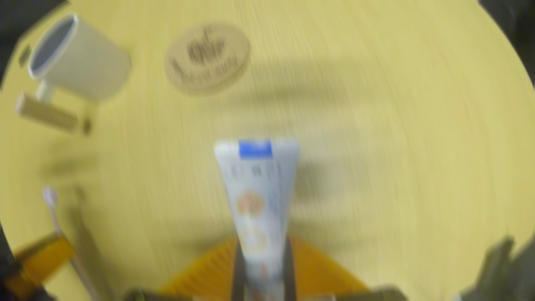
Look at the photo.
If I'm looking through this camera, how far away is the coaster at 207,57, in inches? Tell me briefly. The depth of the coaster at 207,57 is 8.7 inches.
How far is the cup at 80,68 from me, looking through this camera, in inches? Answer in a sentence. The cup at 80,68 lies at roughly 6.1 inches from the camera.
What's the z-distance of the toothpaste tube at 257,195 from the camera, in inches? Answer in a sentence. Relative to the camera, the toothpaste tube at 257,195 sits at a depth of 3.9 inches.
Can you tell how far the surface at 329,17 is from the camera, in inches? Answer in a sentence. Looking through the camera, the surface at 329,17 is about 8.5 inches away.
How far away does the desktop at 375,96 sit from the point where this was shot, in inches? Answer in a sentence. In camera coordinates, the desktop at 375,96 has a depth of 7.9 inches.
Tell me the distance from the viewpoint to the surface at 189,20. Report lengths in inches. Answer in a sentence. Seen from the camera, the surface at 189,20 lies at a depth of 9.2 inches.
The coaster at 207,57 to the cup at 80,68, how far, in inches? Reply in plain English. Straight-line distance, the coaster at 207,57 to the cup at 80,68: 5.2 inches.
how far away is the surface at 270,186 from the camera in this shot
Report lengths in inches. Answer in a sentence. The camera is separated from the surface at 270,186 by 3.9 inches.
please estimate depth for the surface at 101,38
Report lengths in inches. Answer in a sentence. The surface at 101,38 lies at roughly 6.5 inches from the camera.
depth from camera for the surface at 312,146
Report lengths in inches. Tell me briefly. The surface at 312,146 is at a depth of 7.9 inches.
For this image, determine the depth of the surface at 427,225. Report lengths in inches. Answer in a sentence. The camera sees the surface at 427,225 at a depth of 7.0 inches.
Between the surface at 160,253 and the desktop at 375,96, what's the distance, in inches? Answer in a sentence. The vector from the surface at 160,253 to the desktop at 375,96 has a length of 10.7 inches.
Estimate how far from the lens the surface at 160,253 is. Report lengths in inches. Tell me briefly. The surface at 160,253 sits 7.7 inches from the camera.
